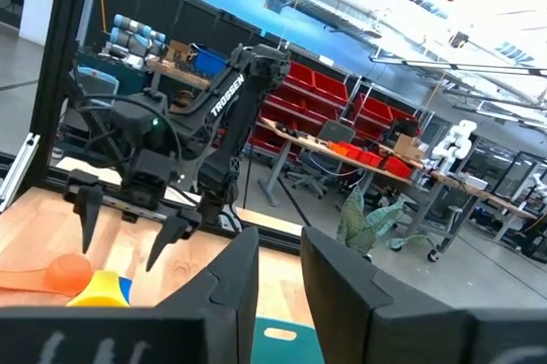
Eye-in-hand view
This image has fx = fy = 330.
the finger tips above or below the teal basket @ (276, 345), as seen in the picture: above
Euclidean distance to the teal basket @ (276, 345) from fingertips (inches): 15
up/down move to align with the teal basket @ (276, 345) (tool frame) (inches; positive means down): 12
